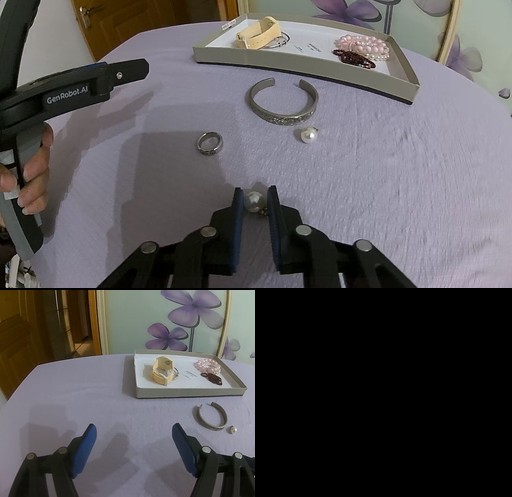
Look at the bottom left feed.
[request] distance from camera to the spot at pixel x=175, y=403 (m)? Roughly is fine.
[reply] 0.22 m
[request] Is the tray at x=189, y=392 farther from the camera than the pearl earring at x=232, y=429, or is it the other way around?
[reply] The tray
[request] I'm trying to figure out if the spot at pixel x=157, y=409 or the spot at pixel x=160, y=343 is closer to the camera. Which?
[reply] The spot at pixel x=157, y=409
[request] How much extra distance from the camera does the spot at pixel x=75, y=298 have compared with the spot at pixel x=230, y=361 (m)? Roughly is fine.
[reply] 1.87 m
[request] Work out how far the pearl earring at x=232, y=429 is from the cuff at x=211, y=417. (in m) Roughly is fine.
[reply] 0.05 m
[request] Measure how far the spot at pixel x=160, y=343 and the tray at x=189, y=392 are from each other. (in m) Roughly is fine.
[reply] 0.57 m
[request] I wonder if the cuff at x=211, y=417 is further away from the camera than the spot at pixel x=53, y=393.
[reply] Nope
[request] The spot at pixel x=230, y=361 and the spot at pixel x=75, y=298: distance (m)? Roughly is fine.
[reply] 3.51 m
